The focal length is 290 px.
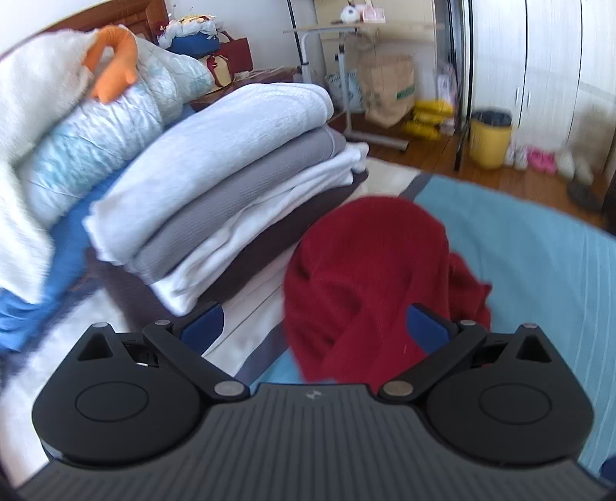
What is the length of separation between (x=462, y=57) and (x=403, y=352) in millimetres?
1652

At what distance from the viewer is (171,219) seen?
8.04 inches

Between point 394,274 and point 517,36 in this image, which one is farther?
point 517,36

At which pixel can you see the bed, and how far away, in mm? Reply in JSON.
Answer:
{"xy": [539, 261], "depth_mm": 314}

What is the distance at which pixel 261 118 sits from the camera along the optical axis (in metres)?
0.25

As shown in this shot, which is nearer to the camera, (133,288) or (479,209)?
(133,288)

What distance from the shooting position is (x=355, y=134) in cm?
153.1

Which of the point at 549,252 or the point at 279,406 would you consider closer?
the point at 279,406

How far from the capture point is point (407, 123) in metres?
1.53

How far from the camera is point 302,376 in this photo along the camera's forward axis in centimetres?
27.2

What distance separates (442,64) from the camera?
52.54 inches

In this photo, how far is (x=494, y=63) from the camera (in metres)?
1.10

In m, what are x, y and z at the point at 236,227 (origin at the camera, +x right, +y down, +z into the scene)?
(-0.070, -0.011, 0.242)

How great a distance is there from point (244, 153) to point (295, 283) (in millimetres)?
144

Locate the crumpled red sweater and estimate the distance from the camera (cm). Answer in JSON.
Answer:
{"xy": [369, 269], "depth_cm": 22.0}

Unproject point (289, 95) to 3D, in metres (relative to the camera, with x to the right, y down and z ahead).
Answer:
(-0.029, -0.153, 0.272)

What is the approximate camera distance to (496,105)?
126.2 centimetres

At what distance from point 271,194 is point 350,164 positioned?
0.12 meters

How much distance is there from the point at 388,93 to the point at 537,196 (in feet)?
2.92
